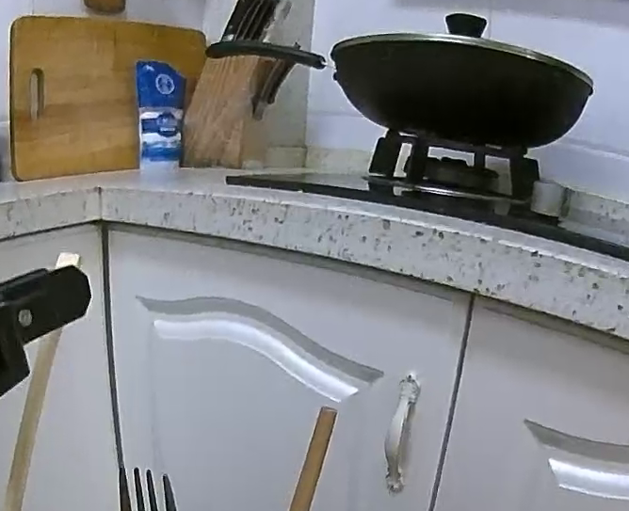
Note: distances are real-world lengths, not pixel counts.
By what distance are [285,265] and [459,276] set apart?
170 millimetres

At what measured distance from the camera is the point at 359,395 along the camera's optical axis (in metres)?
0.49

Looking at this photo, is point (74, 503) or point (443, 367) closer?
point (443, 367)

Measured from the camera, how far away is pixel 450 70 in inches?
23.14

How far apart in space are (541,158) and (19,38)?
0.84 m

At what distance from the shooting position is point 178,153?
100.0 centimetres

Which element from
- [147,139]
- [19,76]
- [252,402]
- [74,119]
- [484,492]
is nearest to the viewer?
[484,492]

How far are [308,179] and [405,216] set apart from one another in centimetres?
23.6

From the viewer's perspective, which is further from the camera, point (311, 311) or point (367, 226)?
point (311, 311)

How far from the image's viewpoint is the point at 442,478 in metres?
0.45

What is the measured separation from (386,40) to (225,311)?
0.34m

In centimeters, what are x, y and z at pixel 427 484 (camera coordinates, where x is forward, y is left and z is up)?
(45.8, -9.8, -19.0)

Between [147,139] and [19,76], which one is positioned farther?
[147,139]

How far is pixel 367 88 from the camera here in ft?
2.21

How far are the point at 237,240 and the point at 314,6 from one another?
771mm

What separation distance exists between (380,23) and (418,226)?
770 mm

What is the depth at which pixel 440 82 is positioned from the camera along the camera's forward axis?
0.60 metres

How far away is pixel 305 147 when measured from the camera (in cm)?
117.3

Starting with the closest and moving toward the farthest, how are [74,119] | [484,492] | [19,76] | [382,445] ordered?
[484,492], [382,445], [19,76], [74,119]

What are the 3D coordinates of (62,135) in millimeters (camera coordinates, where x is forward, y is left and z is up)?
(874, 395, 218)

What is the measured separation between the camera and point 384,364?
0.47 metres

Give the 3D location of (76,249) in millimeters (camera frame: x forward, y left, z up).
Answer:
(643, 273, 20)

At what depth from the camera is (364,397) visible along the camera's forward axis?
486 millimetres
